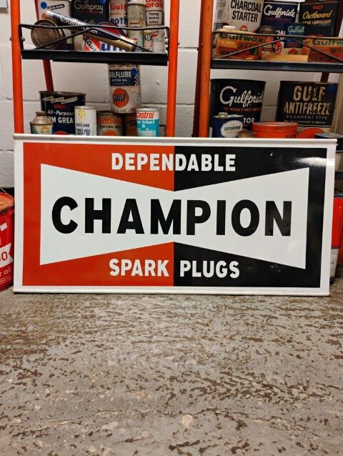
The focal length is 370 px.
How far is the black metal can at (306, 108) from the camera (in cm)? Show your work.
Endpoints: (276, 103), (335, 103)
True size ≈ 19.7 cm
Size in pixels = 335 - 276 = 59 px
Distance from the camera = focal length × true size / size in pixels = 370 × 19.7 / 59 = 123.5 cm
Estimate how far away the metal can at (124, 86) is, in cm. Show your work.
Endpoints: (124, 64), (127, 113)
True size ≈ 15.4 cm
Size in pixels = √((127 - 124)² + (113 - 64)²) = 49 px
Distance from the camera = focal length × true size / size in pixels = 370 × 15.4 / 49 = 116.3 cm
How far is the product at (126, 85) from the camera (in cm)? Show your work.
Endpoints: (123, 64), (126, 113)
True size ≈ 15.4 cm
Size in pixels = √((126 - 123)² + (113 - 64)²) = 49 px
Distance from the camera = focal length × true size / size in pixels = 370 × 15.4 / 49 = 116.3 cm
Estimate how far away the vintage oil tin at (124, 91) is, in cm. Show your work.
Endpoints: (123, 64), (126, 113)
True size ≈ 15.4 cm
Size in pixels = √((126 - 123)² + (113 - 64)²) = 49 px
Distance from the camera = focal length × true size / size in pixels = 370 × 15.4 / 49 = 116.3 cm
